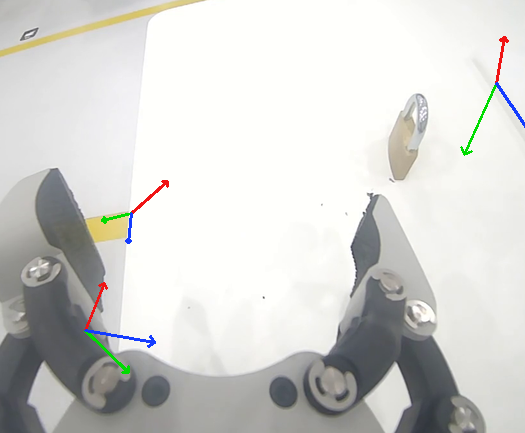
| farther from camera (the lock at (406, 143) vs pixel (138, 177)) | pixel (138, 177) |
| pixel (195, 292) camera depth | 9in |
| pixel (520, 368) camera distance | 8in |
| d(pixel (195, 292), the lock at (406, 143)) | 8in |
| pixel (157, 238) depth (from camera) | 10in |
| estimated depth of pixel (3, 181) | 46in |
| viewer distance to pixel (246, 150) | 11in |
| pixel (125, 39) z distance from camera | 62in |
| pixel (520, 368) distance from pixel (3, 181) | 64in |
